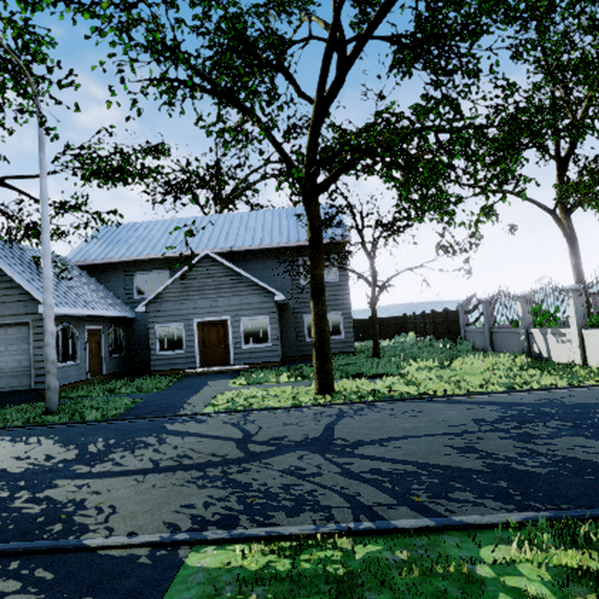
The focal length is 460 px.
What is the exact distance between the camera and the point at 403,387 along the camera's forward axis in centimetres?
1270

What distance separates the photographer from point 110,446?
866cm

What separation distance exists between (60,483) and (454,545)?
549 centimetres

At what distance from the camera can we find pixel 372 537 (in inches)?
167

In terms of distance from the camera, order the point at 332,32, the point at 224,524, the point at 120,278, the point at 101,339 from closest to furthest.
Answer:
the point at 224,524 → the point at 332,32 → the point at 101,339 → the point at 120,278

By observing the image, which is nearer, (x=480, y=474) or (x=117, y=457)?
(x=480, y=474)

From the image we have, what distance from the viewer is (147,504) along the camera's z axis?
5515 mm

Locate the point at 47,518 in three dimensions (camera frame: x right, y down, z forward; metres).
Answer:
(-2.99, 2.59, 5.26)

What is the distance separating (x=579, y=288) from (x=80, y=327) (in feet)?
60.3

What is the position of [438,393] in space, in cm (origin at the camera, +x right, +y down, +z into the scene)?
(346, 236, 1170)

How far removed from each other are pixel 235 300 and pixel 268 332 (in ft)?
6.93

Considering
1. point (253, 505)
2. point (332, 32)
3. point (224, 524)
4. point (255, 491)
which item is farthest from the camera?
point (332, 32)

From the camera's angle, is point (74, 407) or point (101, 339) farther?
point (101, 339)

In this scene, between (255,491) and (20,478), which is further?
(20,478)

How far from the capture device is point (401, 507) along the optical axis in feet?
16.5

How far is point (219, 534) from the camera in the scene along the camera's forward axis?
451 cm

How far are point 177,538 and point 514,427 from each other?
6006 millimetres

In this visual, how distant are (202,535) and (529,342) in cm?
1618

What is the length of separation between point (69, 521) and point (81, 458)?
9.61 feet

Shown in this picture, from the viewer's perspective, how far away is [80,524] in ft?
16.6

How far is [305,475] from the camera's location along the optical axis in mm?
6203

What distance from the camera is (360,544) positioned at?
167 inches

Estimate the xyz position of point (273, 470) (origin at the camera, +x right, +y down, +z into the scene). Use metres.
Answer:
(-0.38, 2.44, 6.53)
